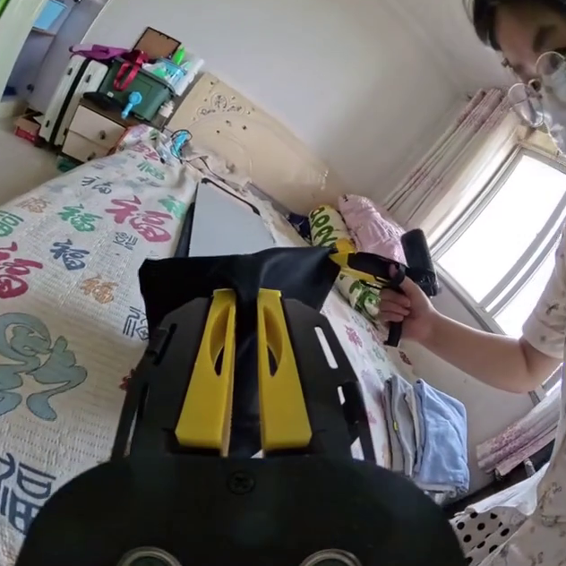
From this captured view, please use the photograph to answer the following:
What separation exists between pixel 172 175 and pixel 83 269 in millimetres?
1126

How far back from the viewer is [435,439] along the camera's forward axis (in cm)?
80.7

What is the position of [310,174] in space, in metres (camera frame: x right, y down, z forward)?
(0.330, -1.226, 2.678)

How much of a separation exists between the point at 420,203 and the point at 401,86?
1505mm

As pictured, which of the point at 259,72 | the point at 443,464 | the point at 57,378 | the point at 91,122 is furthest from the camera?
the point at 259,72

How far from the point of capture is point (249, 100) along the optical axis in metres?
2.114

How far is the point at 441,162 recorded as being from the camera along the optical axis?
7.734 ft

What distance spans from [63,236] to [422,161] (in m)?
3.409

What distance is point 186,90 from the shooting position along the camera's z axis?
1903mm

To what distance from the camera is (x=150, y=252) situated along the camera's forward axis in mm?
712

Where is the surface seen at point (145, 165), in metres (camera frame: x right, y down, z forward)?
(-0.786, -0.702, 1.220)

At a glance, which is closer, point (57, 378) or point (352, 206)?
point (57, 378)

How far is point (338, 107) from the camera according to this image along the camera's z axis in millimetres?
2354

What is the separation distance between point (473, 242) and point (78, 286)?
3.153m

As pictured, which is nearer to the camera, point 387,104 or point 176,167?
point 176,167

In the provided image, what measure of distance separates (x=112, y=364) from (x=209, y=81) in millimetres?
2664

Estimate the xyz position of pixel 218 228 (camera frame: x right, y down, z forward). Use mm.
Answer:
(-314, -268, 1173)

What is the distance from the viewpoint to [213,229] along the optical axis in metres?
1.139

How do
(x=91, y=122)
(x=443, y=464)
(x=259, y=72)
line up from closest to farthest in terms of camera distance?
(x=443, y=464) < (x=91, y=122) < (x=259, y=72)

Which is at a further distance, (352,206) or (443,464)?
(352,206)

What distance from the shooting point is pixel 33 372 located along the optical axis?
0.832 ft

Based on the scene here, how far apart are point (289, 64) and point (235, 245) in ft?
7.366

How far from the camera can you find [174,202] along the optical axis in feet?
3.580
